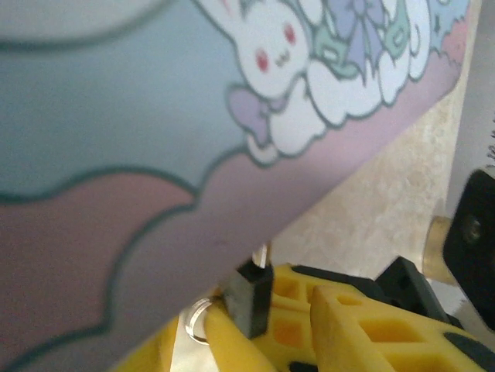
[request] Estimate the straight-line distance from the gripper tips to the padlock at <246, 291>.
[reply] 0.004 m
